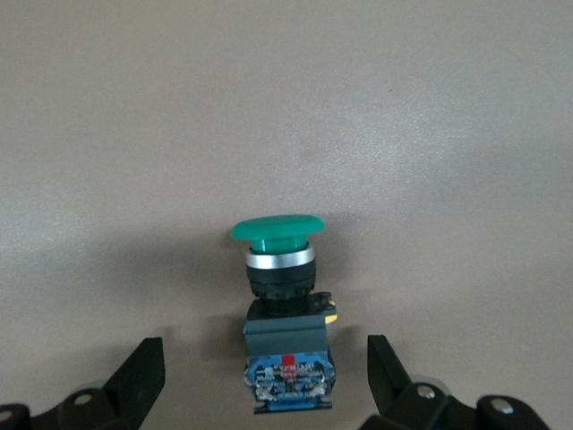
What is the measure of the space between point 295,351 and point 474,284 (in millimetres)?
89

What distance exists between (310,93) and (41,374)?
0.185 m

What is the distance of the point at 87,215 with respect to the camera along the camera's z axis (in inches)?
6.38

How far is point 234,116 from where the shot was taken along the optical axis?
0.159 metres

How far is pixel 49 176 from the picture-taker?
162 millimetres

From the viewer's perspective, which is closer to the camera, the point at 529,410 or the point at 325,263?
the point at 529,410

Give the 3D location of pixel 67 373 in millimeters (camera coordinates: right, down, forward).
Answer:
(-106, 75, 165)

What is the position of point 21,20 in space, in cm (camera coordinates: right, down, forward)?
(-12.4, -9.1, 15.9)

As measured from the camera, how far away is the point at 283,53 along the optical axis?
0.518 ft

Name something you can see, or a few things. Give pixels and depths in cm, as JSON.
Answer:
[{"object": "button", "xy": [278, 296], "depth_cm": 13.8}]

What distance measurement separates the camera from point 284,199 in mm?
161

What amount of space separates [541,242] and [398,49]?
110 millimetres

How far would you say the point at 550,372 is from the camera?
16.0 centimetres

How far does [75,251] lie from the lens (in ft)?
0.534

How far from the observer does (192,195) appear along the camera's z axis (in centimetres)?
16.1

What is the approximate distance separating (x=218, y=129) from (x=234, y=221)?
43 mm

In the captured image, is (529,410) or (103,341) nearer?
(529,410)

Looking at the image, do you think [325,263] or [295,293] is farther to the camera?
[325,263]
